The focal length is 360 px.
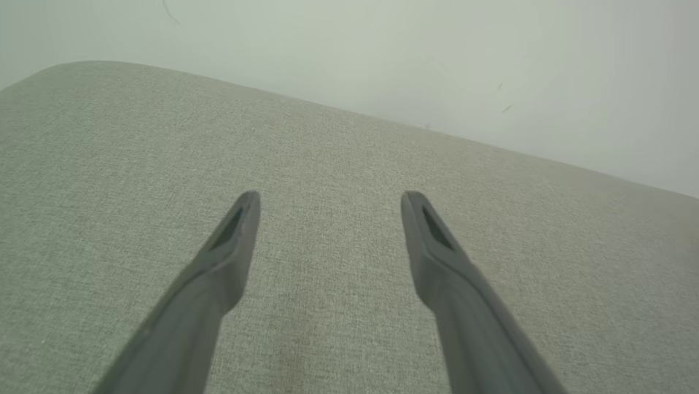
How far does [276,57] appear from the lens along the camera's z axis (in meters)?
0.539

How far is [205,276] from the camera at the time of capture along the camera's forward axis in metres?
0.076

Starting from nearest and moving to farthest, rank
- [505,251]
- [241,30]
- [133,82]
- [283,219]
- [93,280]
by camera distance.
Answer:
[93,280]
[283,219]
[505,251]
[133,82]
[241,30]

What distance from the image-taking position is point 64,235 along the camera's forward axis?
0.652 feet

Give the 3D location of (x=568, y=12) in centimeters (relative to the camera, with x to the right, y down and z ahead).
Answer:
(32.1, -27.1, 50.9)

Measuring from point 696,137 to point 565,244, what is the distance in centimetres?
57.4

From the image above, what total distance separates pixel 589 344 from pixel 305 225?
20.0 centimetres

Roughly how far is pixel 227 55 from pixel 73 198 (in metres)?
0.390

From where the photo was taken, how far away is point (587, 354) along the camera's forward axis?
236mm

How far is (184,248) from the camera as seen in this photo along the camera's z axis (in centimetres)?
21.3

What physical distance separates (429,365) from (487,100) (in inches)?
19.80

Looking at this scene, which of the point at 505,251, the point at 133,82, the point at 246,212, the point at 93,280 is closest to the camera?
the point at 246,212

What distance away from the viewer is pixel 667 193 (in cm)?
51.4

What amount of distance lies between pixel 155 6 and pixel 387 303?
1.773 feet

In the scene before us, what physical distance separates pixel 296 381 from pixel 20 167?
23.8 centimetres

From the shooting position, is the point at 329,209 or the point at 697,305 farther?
the point at 697,305

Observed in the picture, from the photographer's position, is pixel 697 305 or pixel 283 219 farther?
pixel 697 305

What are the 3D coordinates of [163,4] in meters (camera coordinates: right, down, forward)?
(-0.279, -0.289, 0.485)

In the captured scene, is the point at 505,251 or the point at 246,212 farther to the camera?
the point at 505,251

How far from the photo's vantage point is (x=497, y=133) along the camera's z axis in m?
0.634

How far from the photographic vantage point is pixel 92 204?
21.9 cm

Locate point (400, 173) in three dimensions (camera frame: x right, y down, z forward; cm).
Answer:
(4.6, -2.2, 33.0)

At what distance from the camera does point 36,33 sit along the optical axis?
502 millimetres
